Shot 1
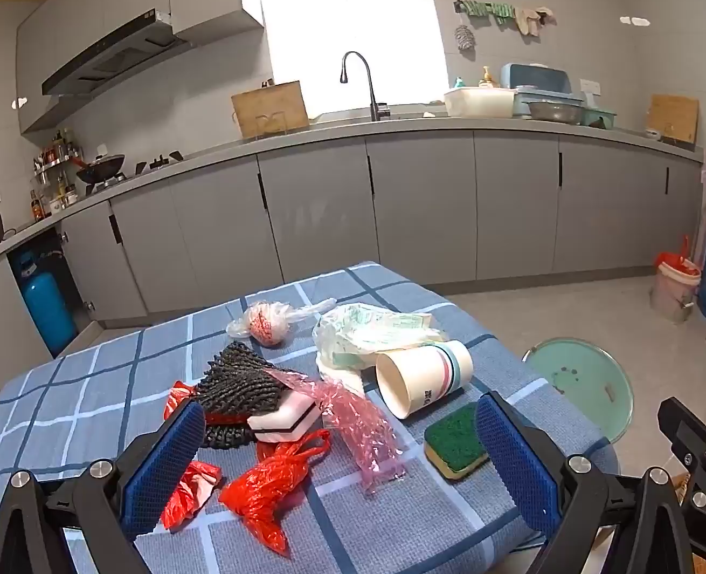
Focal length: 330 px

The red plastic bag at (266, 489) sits 8.3 in from the camera.
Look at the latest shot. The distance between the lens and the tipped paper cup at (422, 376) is 11.7 in.
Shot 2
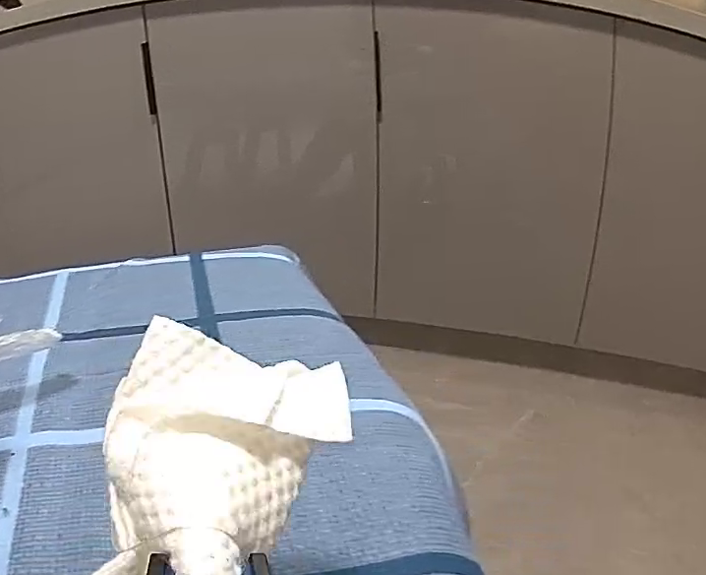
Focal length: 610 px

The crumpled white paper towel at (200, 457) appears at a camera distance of 4.6 in.
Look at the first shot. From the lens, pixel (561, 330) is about 44.6 in away.
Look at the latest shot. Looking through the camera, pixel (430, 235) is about 45.5 in away.
